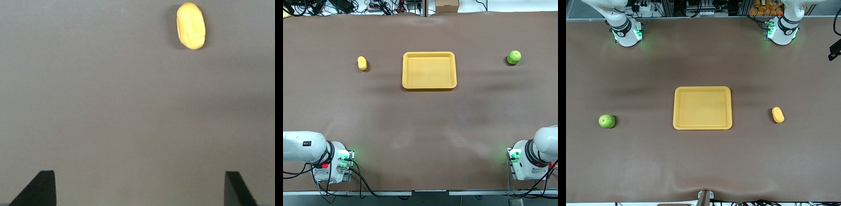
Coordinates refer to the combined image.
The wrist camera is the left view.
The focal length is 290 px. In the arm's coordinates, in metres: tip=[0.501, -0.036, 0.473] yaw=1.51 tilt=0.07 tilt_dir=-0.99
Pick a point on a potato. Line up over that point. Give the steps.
Potato: pixel (190, 26)
Going straight down, the gripper lands at: (165, 82)
Gap right in the picture ≈ 0.051 m
Gap up in the picture ≈ 0.115 m
Picture right, in the arm's axes = (cos(yaw), sin(yaw)) = (cos(1.51), sin(1.51)) = (0.061, 0.998)
Picture up, in the arm's axes = (-sin(yaw), cos(yaw)) = (-0.998, 0.061)
Move = gap right * picture right + gap up * picture up = 0.051 * (0.061, 0.998) + 0.115 * (-0.998, 0.061) = (-0.112, 0.058) m
New position = tip + move = (0.501, -0.036) + (-0.112, 0.058) = (0.389, 0.022) m
Distance to move = sqrt((-0.112)^2 + 0.058^2) = 0.126 m
Lined up to begin with (within 0.02 m)? 0.126 >= 0.02, so no
